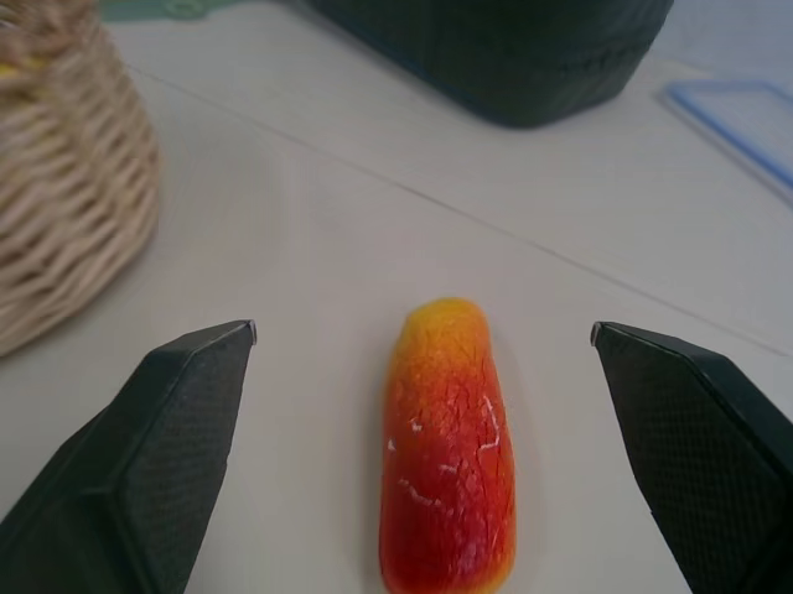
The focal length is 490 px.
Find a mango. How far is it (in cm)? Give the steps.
Pixel: (446, 446)
Endpoints: (383, 446), (512, 446)
Apparent size = 512 − 383 = 129 px
True size ≈ 4.6 cm
Distance = focal length × true size / apparent size = 490 × 4.6 / 129 = 17.5 cm
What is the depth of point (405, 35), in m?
0.392
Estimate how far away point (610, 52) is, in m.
0.375
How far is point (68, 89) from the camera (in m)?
0.160
